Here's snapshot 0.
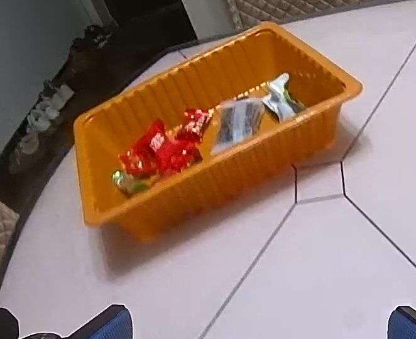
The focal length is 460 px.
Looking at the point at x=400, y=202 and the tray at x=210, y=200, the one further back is the tray at x=210, y=200.
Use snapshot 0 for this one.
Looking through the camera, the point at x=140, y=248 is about 449 mm away.
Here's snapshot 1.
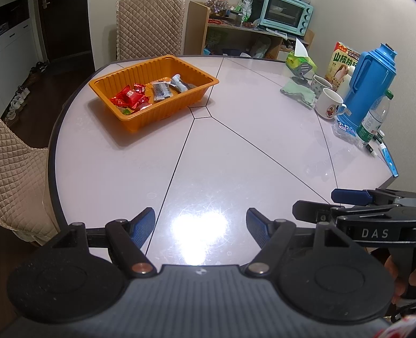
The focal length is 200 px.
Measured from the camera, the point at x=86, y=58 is 2021 mm away.
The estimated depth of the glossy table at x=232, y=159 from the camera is 410 mm.
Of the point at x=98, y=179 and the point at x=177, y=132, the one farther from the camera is the point at x=177, y=132.
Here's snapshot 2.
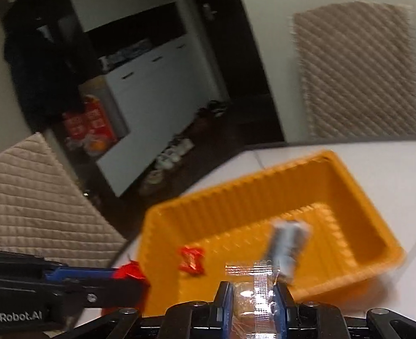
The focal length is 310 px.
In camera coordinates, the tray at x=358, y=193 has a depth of 311 mm.
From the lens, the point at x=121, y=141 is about 2291 mm away.
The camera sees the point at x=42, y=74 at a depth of 1941 mm.
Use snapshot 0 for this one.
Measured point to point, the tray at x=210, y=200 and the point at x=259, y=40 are 226 mm apart.
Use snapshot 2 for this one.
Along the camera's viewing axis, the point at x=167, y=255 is 399 mm out.
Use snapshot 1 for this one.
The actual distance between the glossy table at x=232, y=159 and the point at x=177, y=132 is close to 135 mm.
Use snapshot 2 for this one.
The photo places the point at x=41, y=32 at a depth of 1901 mm.
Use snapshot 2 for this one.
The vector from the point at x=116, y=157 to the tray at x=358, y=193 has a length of 2123 mm.
